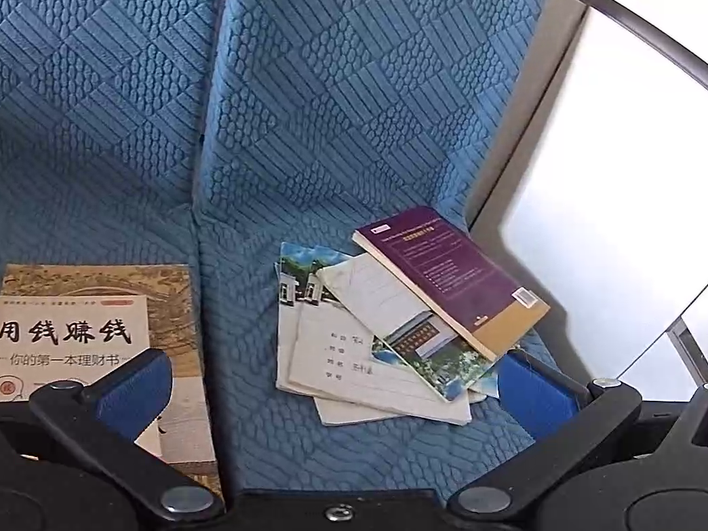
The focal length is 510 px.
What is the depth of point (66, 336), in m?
0.37
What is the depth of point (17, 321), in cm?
36.5
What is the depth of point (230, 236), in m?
0.55
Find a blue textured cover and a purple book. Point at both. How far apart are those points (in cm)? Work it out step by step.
Blue textured cover: pixel (104, 12), depth ≈ 41.9 cm
Purple book: pixel (436, 260), depth ≈ 59.8 cm
Gap across the image ≈ 41.5 cm
Depth gap = 59.8 - 41.9 = 17.9 cm
Straight-line distance = √(gap across the image² + depth gap²) = √(41.5² + 17.9²) = 45.2 cm
